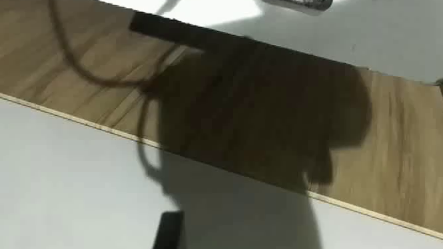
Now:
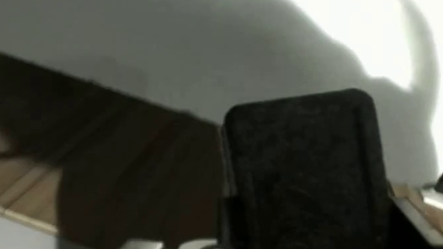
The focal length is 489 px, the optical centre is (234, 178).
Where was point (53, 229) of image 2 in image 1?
[154, 143]
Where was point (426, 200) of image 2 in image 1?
out of view
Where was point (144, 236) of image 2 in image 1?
[221, 145]
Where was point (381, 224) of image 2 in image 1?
moved
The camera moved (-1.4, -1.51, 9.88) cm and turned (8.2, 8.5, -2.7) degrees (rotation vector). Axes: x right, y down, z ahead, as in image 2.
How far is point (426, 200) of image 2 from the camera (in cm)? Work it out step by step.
Match in image 1: out of view, so can't triangulate
Estimated depth ≈ 77.3 cm
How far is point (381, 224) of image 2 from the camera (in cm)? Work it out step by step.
Match in image 1: it moved, so can't triangulate
Estimated depth ≈ 15.8 cm
